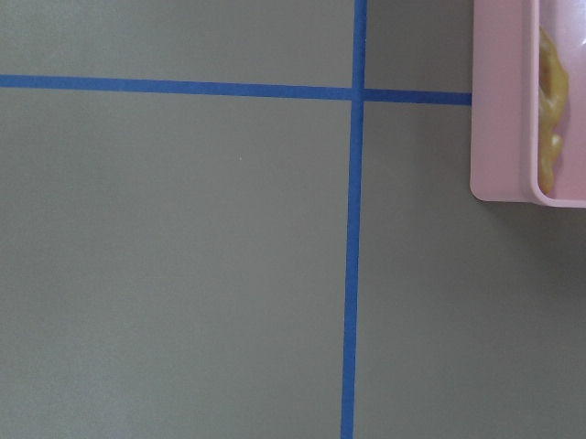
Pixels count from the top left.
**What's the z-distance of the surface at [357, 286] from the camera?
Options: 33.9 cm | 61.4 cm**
33.9 cm

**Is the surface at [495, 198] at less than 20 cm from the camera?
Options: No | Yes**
No

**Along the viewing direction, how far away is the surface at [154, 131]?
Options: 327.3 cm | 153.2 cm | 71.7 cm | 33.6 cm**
33.6 cm

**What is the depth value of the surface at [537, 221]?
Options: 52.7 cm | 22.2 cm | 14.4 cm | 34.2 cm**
34.2 cm

